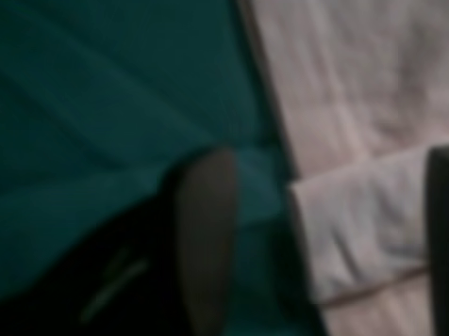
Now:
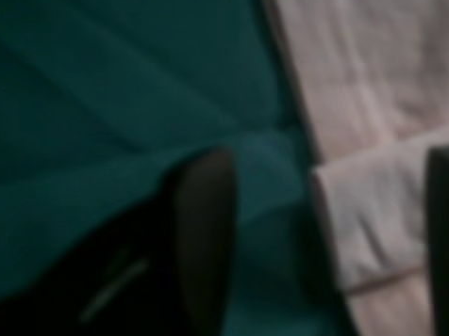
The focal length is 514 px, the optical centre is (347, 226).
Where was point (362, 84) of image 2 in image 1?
[340, 104]
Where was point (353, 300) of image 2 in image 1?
[328, 314]
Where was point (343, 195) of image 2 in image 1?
[318, 210]
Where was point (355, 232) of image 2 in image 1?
[329, 247]
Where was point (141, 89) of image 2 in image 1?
[122, 107]
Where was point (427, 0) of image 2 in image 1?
[403, 26]
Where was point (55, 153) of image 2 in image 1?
[35, 169]
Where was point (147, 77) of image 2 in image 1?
[129, 95]
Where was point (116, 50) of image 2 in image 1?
[98, 68]
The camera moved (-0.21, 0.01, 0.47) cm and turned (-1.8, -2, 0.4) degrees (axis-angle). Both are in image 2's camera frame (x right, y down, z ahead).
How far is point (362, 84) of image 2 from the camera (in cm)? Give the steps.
Same point in image 1: (340, 104)
Lens distortion: small
Corrected for the turn = (340, 104) rotated by (1.8, 2, -0.4) degrees = (357, 87)
Disparity in x = 357 - 362 = -5 px, too small to triangulate
Depth: about 19.6 cm
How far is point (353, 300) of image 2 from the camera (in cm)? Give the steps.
Same point in image 1: (328, 314)
Lens distortion: small
Corrected for the turn = (328, 314) rotated by (1.8, 2, -0.4) degrees = (347, 297)
Disparity in x = 347 - 353 = -6 px, too small to triangulate
Depth: about 17.7 cm
